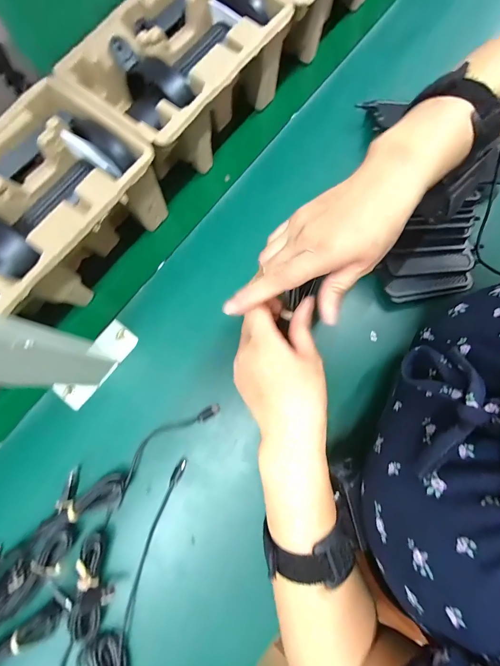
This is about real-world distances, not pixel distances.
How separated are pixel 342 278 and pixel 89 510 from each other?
0.333 meters

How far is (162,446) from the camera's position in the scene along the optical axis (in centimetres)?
34.3

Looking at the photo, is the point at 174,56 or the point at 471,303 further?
the point at 174,56

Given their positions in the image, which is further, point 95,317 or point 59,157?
point 95,317

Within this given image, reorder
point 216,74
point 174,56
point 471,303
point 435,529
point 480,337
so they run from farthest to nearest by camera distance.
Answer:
point 174,56 > point 216,74 > point 471,303 > point 480,337 > point 435,529

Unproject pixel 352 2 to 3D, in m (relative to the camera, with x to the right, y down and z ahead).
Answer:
(0.155, -0.497, 0.454)

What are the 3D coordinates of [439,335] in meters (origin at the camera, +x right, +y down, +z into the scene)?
(0.149, 0.002, 0.235)

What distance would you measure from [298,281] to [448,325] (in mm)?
124

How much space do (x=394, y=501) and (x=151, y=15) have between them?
53.2 centimetres

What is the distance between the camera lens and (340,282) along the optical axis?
0.764ft

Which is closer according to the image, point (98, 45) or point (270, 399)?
point (270, 399)

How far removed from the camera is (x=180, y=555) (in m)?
0.343

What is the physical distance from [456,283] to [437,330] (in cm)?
14.6

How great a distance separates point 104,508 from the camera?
328mm

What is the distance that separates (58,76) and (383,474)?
1.541 ft

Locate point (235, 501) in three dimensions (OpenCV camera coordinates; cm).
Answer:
(-1.5, 19.2, 35.7)

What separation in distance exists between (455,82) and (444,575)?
306 millimetres

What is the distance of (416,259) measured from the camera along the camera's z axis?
356mm

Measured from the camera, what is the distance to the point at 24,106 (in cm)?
32.5

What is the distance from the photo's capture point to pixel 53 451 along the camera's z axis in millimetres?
371

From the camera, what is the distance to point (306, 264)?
21.6 cm

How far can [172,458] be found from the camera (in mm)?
344

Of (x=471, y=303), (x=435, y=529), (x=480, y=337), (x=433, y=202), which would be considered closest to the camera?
(x=435, y=529)
